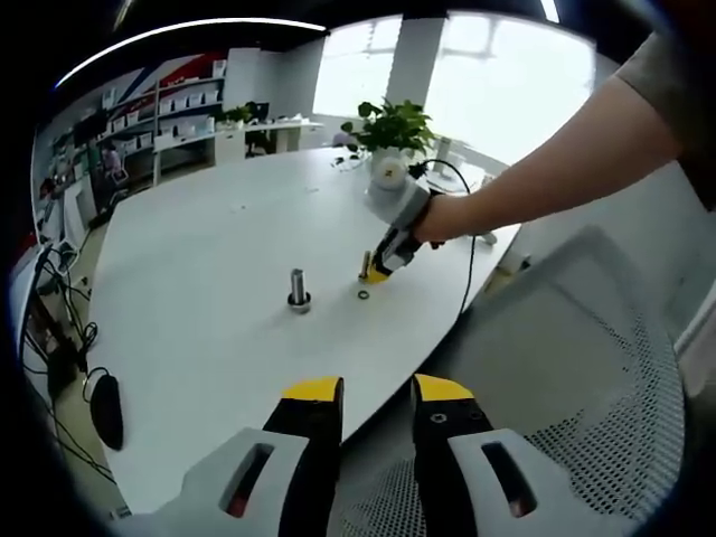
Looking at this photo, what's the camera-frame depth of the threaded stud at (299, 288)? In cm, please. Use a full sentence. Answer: The range from the camera to the threaded stud at (299, 288) is 31.5 centimeters.
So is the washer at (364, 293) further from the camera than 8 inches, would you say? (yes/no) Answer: yes
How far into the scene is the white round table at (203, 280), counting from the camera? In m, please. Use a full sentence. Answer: The z-distance from the camera to the white round table at (203, 280) is 0.346 meters.
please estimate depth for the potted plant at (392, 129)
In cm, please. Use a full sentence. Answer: Seen from the camera, the potted plant at (392, 129) lies at a depth of 89.8 centimeters.
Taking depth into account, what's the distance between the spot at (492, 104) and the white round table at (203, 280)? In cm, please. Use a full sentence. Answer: As the crow flies, the spot at (492, 104) to the white round table at (203, 280) is 287.4 centimeters.
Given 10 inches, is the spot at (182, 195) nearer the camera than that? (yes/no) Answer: no
